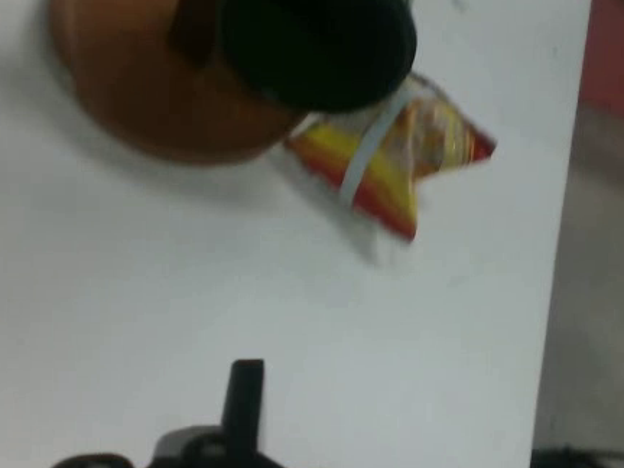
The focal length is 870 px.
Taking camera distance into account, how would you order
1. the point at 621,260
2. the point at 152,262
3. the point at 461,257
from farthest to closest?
1. the point at 621,260
2. the point at 461,257
3. the point at 152,262

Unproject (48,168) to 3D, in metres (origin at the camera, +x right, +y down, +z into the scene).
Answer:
(-0.131, -0.033, 0.434)

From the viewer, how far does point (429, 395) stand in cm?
44.8

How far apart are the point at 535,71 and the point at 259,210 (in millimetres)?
221

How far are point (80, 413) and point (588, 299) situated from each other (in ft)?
3.180

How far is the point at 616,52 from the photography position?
1.245 meters

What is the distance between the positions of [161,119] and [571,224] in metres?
0.933

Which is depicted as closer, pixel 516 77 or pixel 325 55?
pixel 325 55

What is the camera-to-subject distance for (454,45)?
55.4 cm

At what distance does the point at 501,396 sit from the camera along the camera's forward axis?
46.1cm

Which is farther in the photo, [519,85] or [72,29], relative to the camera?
[519,85]

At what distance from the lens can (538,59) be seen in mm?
570

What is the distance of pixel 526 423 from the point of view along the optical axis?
45.9 cm

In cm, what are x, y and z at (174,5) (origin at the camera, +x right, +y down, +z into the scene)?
(-7.7, -12.9, 49.1)

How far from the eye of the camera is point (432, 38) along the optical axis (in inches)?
21.68

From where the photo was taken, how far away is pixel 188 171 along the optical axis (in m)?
0.458

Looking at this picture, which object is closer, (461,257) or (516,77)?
(461,257)

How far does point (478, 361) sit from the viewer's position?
1.526ft

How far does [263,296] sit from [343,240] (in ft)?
0.188

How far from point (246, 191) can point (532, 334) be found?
0.576 ft

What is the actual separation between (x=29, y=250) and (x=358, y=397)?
174 millimetres

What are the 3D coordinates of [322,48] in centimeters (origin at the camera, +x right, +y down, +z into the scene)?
(0.5, -9.3, 43.9)

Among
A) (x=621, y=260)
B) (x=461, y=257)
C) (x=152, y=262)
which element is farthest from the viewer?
(x=621, y=260)
